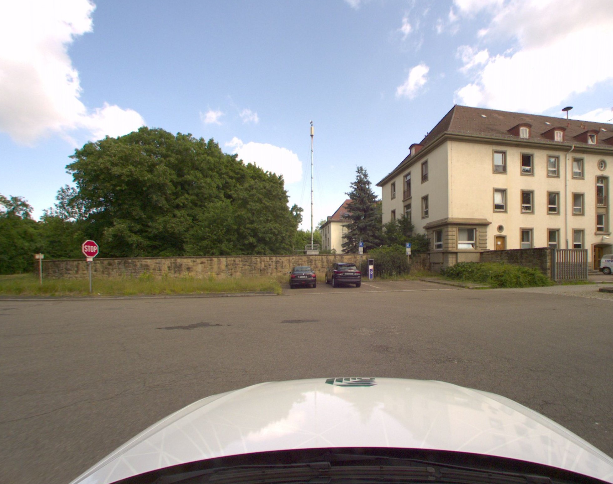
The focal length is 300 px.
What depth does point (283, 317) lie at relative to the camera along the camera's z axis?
8170mm

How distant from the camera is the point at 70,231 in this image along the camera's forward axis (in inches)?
1531

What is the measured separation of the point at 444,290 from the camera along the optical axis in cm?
1492

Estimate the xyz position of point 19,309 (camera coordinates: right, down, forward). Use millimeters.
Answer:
(-10531, 2546, 12721)

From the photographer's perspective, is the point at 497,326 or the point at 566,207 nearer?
the point at 497,326

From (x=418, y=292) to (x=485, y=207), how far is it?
1567 cm

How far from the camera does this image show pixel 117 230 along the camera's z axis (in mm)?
36632

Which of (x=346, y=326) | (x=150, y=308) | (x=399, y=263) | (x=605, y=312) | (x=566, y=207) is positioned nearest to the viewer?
(x=346, y=326)

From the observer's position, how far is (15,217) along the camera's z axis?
79.3 m

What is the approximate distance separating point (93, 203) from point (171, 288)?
29980mm

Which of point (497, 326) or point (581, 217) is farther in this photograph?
point (581, 217)

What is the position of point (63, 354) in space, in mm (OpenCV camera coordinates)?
(-3890, 1838, 5418)

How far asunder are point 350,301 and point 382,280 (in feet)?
41.7

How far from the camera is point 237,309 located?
9949mm

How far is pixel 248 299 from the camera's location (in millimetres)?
13963

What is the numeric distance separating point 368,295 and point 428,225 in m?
17.2

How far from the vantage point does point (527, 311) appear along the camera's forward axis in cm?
788

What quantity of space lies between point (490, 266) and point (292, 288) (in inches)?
525

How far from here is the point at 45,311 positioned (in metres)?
11.7

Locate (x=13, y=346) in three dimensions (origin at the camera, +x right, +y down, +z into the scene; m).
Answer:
(-5.25, 1.91, 6.19)

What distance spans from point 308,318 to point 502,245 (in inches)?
984

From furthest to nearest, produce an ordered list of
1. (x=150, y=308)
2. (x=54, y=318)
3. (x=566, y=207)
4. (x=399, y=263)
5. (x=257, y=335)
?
(x=566, y=207) → (x=399, y=263) → (x=150, y=308) → (x=54, y=318) → (x=257, y=335)

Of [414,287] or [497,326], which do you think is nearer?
[497,326]
